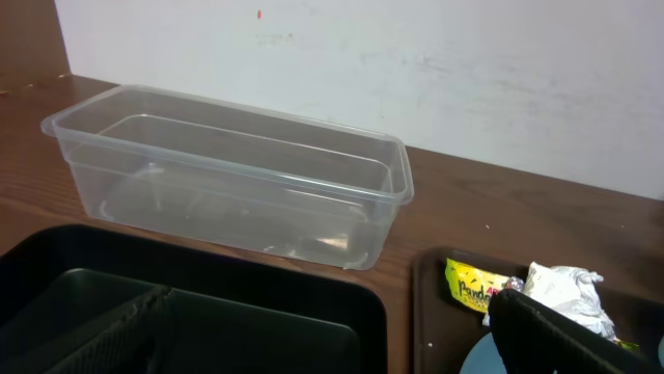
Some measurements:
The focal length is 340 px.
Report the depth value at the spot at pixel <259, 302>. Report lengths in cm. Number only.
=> 27.5
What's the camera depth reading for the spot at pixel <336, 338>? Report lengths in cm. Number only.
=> 26.5
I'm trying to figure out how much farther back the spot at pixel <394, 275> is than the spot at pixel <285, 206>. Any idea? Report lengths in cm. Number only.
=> 4.5
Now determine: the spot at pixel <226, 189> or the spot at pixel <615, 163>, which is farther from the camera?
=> spot at pixel <615, 163>
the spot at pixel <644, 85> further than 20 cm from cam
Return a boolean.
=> True
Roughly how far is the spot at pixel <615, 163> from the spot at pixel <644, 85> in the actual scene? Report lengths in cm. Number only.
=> 13.6
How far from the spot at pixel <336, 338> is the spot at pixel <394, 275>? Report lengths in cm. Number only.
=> 9.8
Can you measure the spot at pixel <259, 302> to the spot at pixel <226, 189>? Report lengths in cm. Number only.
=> 9.8
